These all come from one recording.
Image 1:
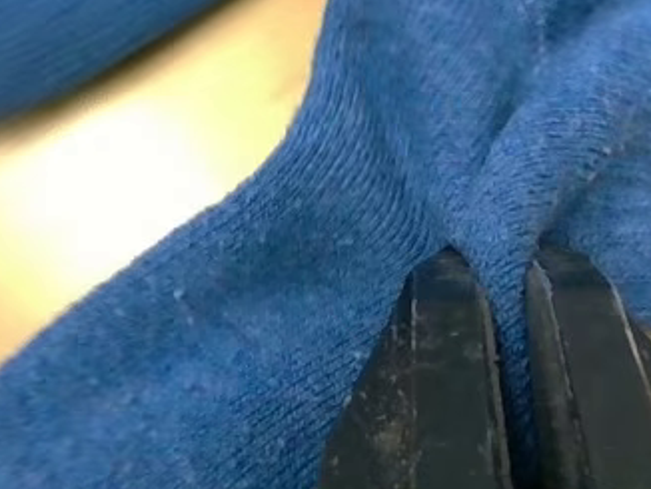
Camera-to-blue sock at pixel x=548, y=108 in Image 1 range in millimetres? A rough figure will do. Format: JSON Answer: {"estimate_mm": 97}
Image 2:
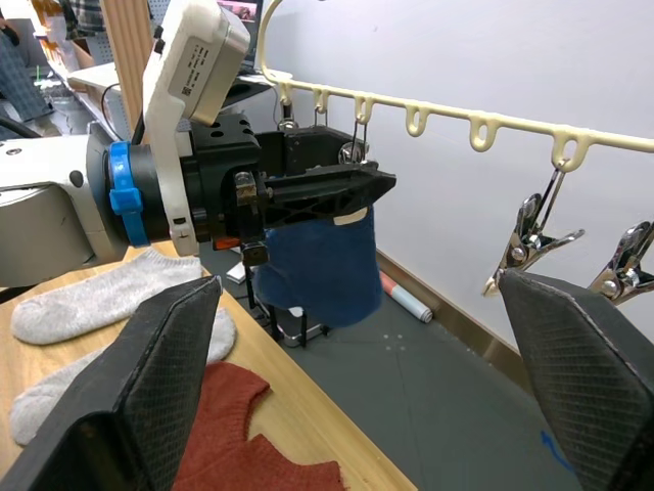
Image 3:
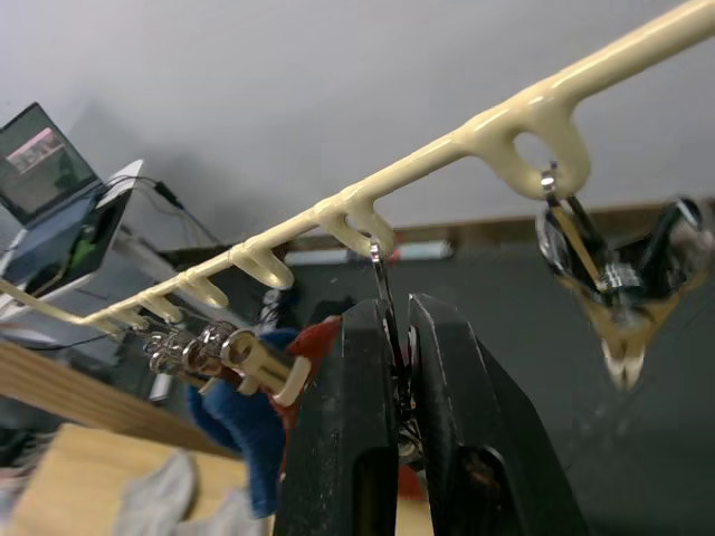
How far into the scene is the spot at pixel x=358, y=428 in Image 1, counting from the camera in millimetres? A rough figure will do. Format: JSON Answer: {"estimate_mm": 68}
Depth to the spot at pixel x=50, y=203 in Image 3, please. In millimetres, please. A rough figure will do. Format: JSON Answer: {"estimate_mm": 1207}
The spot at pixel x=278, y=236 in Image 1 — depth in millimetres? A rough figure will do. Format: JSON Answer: {"estimate_mm": 99}
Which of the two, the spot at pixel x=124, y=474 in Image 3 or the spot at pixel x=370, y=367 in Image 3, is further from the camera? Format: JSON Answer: {"estimate": "spot at pixel x=124, y=474 in Image 3"}
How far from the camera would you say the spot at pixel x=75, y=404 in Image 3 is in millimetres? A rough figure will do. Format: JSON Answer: {"estimate_mm": 496}
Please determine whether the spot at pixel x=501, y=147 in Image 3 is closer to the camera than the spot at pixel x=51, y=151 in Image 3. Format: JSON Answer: {"estimate": true}
